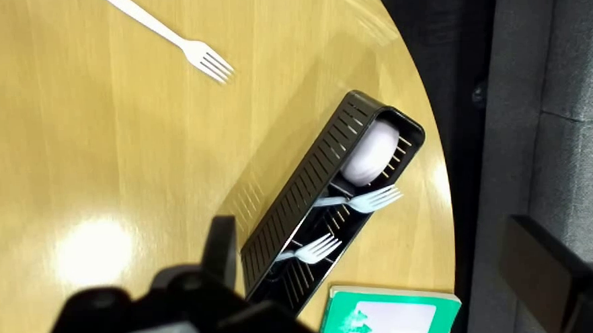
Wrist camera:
Q1. Distance of the green-and-white book at (391,315) from camera < 30 centimetres? Return a boolean.
A1. False

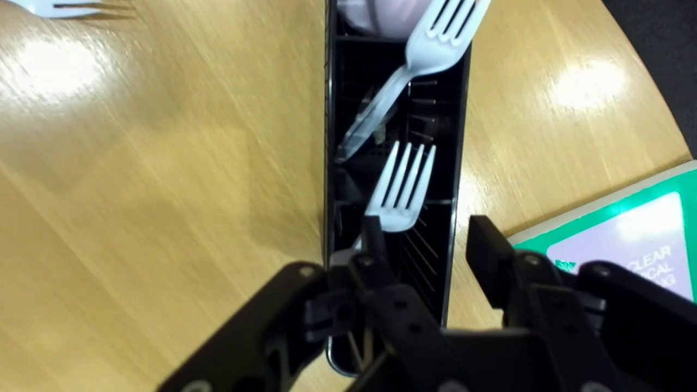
Q2. Distance of the white fork at (395,215) from camera < 11 centimetres? Return a boolean.
A2. False

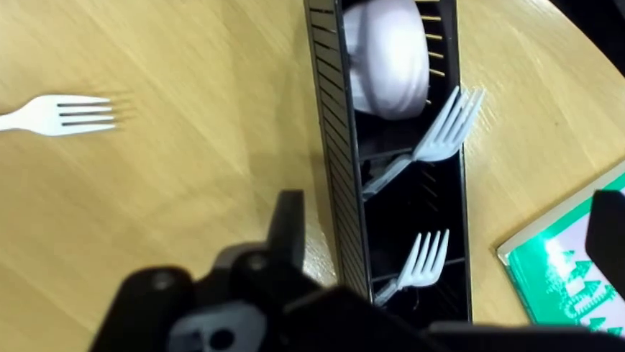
Q3. Distance of the surface at (48,197) from camera < 26 centimetres? Return a boolean.
A3. False

